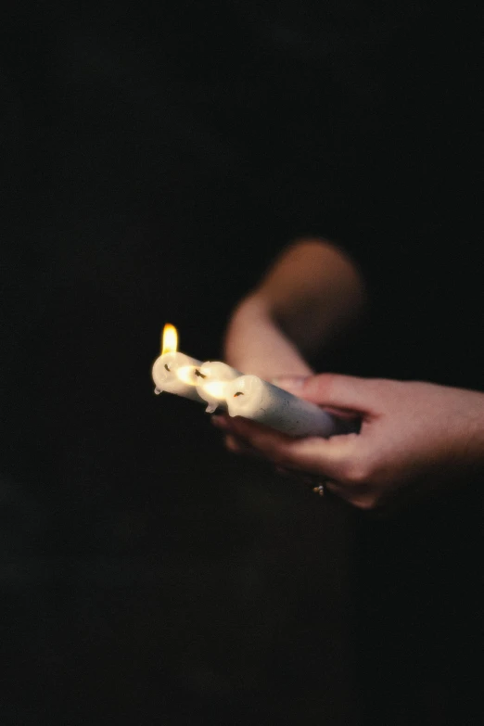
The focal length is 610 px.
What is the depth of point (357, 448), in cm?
46.3
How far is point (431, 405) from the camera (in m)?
0.479
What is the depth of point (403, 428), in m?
0.469
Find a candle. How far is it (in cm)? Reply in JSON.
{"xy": [280, 409], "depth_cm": 38.3}
